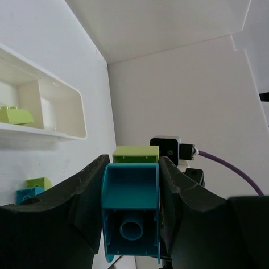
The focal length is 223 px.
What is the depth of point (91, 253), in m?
0.095
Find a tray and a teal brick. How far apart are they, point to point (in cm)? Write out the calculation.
Tray: pixel (70, 112), depth ≈ 43.0 cm
Teal brick: pixel (131, 192), depth ≈ 12.0 cm
Difference across the image ≈ 15.6 cm
Depth difference = 43.0 − 12.0 = 31.0 cm
Straight-line distance = √(difference across the image² + depth difference²) = √(15.6² + 31.0²) = 34.7 cm
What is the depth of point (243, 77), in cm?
81.7
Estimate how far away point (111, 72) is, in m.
0.935
